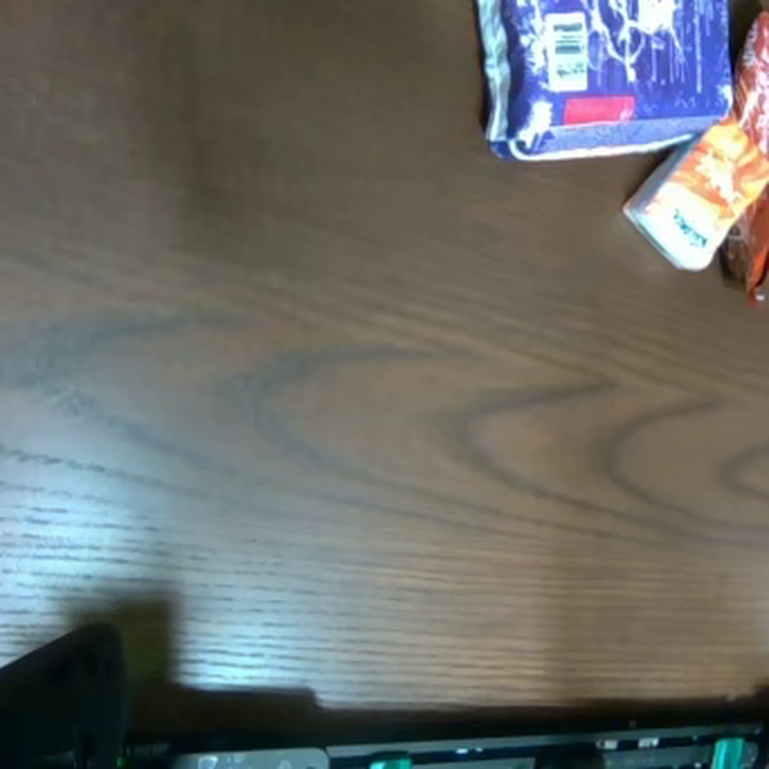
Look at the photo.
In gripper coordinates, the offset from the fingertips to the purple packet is 66 millimetres to the right, 64 millimetres up and 312 millimetres forward.
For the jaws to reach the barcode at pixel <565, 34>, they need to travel 44 millimetres to the right, 79 millimetres up and 308 millimetres forward.
